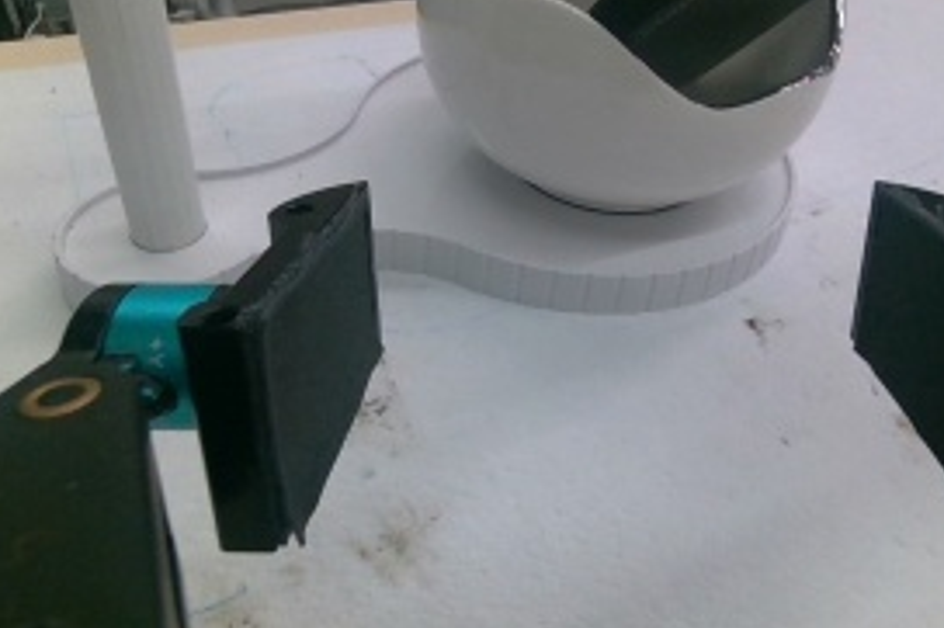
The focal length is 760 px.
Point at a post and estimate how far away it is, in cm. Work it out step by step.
Pixel: (119, 19)
Edges: (80, 35), (164, 14)
Size in pixels = sqrt((164 - 80)^2 + (35 - 14)^2) = 87 px
Real size: about 1.9 cm
Distance = focal length * real size / size in pixels = 760 * 1.9 / 87 = 16.6 cm
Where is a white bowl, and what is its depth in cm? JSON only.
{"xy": [588, 98], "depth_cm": 19.8}
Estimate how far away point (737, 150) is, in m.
0.214
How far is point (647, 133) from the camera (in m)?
0.202
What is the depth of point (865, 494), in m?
0.191
